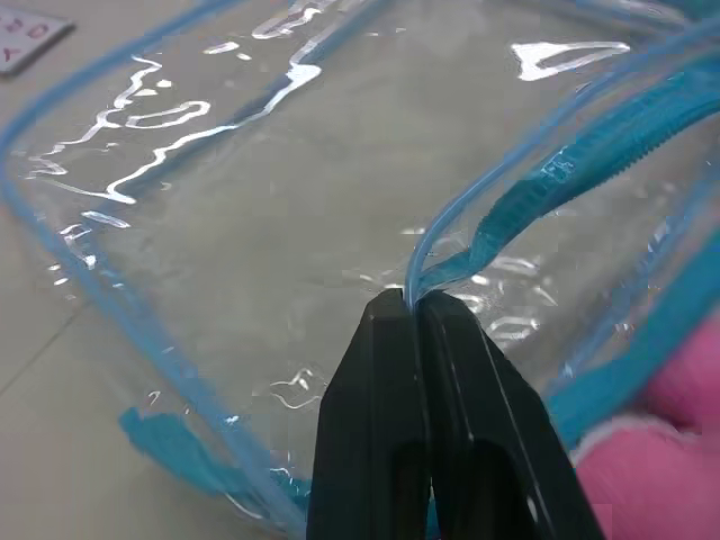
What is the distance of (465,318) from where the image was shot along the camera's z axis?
2.97 inches

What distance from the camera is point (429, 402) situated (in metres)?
0.067

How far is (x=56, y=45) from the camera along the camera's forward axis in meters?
0.324

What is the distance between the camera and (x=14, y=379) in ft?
0.579

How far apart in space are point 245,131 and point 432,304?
172 millimetres

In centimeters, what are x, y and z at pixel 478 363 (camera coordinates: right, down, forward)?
(1.8, 1.4, 6.6)

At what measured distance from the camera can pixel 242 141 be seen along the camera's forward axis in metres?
0.215

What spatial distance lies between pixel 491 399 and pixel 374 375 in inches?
0.66

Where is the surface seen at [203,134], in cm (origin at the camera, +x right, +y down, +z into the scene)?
(-7.8, -6.9, 22.0)

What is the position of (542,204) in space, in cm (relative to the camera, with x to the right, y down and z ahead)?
(3.7, -1.4, 8.8)

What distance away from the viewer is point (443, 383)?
64 mm

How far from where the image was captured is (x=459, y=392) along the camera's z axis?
0.203ft

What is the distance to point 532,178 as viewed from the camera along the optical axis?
89mm

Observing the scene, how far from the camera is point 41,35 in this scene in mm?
337

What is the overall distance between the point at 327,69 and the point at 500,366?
0.680 feet

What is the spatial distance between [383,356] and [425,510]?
0.022 m
